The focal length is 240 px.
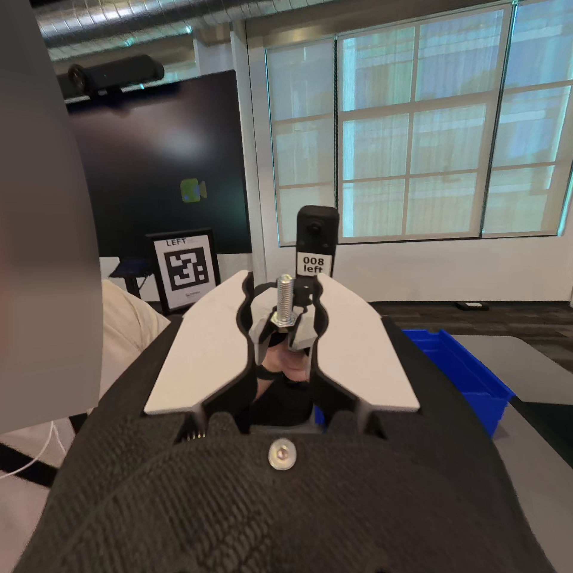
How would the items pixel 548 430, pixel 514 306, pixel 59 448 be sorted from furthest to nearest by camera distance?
1. pixel 514 306
2. pixel 548 430
3. pixel 59 448

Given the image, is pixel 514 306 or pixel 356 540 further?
pixel 514 306

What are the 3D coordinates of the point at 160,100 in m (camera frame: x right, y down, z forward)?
(-0.712, -1.050, 1.354)

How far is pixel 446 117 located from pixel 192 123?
250.7cm

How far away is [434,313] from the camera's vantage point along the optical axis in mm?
2611

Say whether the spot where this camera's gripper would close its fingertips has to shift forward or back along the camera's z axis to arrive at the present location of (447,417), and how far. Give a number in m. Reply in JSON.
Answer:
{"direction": "back", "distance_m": 0.085}

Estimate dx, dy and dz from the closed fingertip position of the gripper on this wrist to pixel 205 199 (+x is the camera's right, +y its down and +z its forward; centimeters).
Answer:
(-49.7, -52.5, 132.9)

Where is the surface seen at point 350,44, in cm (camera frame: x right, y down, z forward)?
(63.8, -240.3, 238.5)

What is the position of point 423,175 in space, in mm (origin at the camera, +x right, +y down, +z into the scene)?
(1472, -1190, 2581)

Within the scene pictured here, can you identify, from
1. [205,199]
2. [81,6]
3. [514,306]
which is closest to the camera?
[205,199]

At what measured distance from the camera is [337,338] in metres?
0.08

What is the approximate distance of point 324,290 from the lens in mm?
111

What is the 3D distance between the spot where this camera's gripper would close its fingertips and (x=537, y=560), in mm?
125

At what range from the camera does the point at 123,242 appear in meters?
1.66

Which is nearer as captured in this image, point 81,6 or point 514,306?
point 81,6

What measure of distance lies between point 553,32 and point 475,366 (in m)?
3.54

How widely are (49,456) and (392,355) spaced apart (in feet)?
1.18

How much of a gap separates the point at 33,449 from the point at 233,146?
4.825 feet

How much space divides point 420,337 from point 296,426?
34.3 cm

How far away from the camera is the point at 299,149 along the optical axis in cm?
273.3

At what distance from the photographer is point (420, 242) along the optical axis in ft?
8.82

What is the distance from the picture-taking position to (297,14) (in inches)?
89.09

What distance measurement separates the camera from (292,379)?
0.831ft

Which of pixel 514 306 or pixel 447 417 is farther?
pixel 514 306

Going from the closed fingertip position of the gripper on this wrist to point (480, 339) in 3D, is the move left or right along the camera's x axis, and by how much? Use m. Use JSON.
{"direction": "right", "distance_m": 0.558}

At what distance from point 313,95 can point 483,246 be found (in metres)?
2.44

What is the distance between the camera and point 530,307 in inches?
102.85
